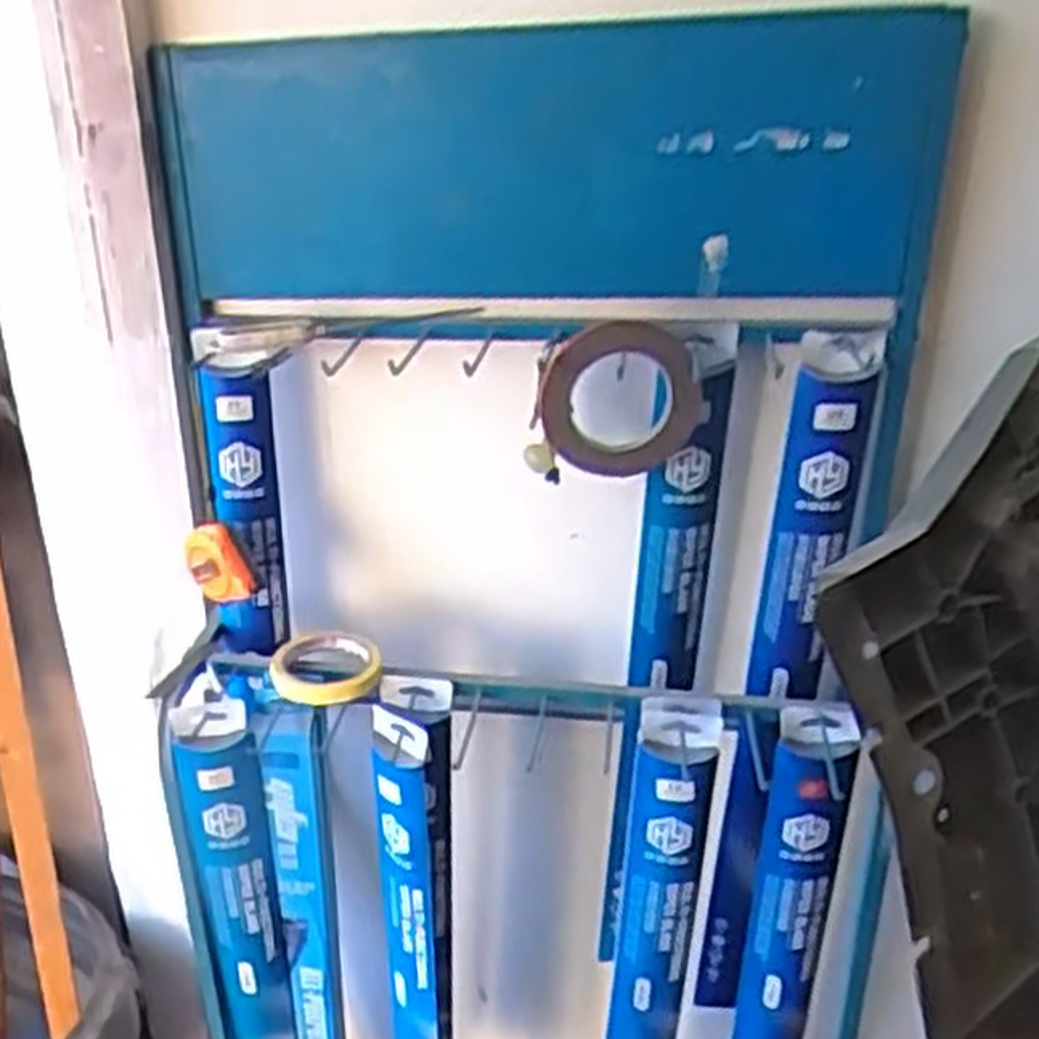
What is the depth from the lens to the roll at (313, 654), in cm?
108.6
